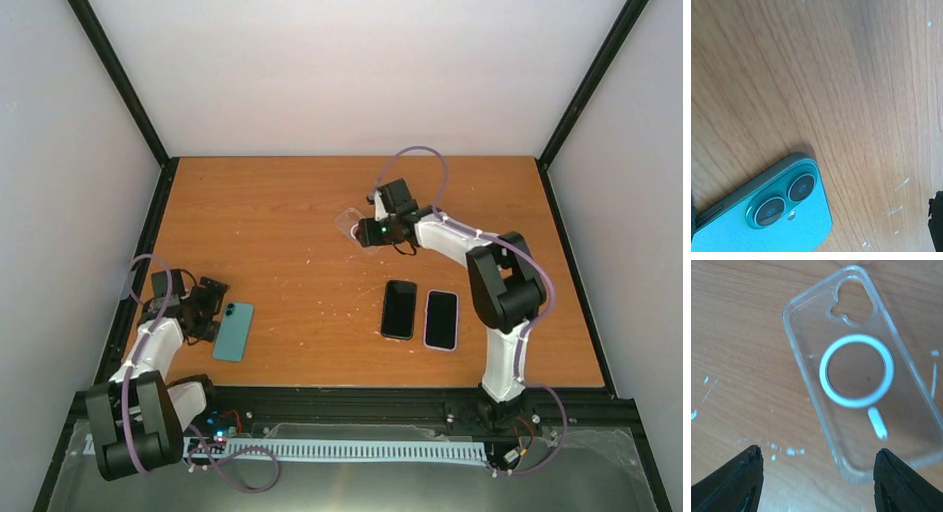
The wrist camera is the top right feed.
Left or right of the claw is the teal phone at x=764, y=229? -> left
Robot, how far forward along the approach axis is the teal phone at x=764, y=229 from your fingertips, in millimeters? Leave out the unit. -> 12
